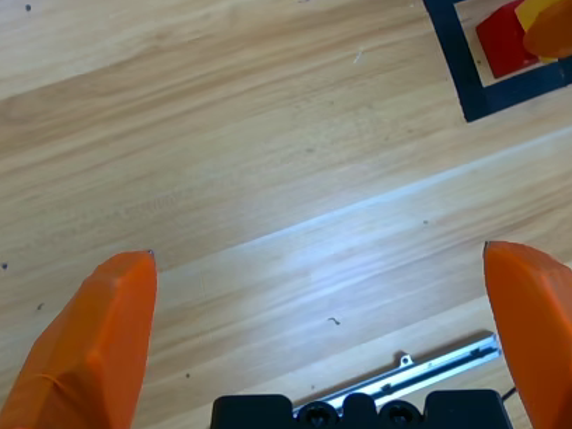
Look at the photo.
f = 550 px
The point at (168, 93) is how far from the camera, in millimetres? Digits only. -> 368
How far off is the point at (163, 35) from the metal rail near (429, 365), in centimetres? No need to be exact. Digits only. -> 28
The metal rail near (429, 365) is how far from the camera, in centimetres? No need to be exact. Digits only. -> 37
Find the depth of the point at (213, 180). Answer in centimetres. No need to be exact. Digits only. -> 37
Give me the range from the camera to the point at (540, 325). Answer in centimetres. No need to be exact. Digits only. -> 11
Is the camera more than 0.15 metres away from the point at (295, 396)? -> Yes
